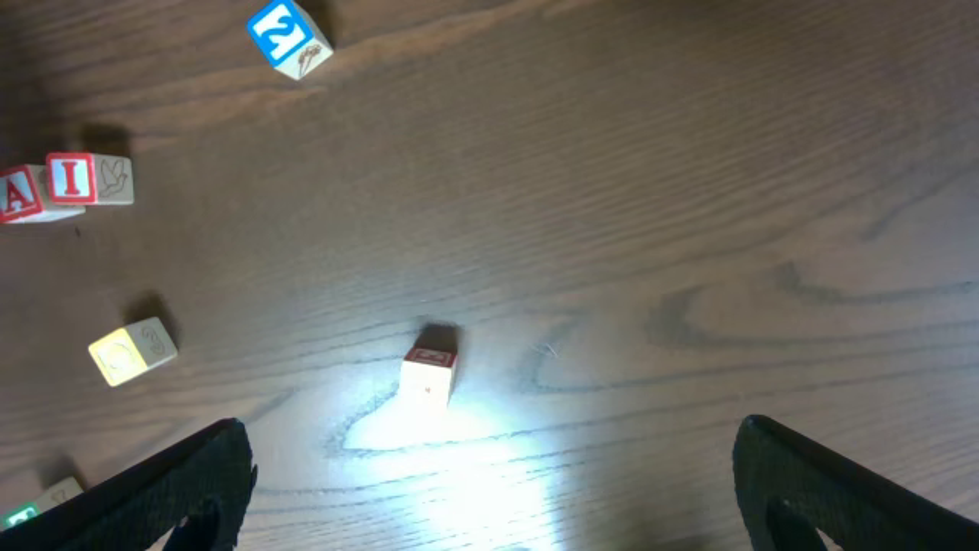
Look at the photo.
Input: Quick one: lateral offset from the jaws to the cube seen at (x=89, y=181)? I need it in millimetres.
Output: Just about 237 mm left.
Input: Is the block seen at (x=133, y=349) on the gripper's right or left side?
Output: Going by the photo, left.
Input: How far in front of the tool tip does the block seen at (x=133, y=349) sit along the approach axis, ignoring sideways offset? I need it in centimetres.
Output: Close to 18.6 cm.
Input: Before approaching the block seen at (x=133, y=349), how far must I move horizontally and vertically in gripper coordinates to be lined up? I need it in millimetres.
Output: It's 221 mm left and 100 mm down in the gripper's frame.
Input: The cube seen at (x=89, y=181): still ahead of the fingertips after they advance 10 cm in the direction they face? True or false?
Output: True.
